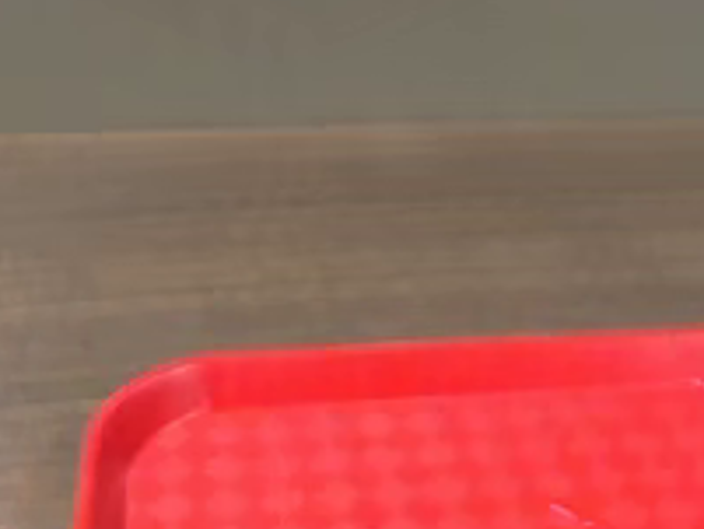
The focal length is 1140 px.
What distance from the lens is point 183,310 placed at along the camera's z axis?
45.9 centimetres

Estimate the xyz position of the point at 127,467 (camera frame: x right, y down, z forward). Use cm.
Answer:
(-7.3, 6.6, 36.9)

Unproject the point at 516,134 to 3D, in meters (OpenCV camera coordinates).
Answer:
(0.088, -0.070, 0.615)

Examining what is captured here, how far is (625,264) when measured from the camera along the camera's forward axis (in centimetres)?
49.7

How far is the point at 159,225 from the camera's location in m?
0.52

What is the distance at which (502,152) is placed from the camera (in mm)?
597

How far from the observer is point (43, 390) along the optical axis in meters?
0.41

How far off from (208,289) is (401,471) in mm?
138

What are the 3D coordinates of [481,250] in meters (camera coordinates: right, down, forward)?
(0.057, -0.006, 0.504)

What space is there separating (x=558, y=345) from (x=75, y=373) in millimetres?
177

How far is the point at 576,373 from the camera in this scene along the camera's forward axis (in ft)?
1.35

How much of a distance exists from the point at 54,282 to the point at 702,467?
0.27 meters

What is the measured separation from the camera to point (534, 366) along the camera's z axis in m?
0.41

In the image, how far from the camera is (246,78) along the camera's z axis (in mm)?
605

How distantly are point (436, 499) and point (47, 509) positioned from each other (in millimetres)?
123

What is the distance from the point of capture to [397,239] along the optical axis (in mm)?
512

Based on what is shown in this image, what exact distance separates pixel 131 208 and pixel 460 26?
7.94 inches
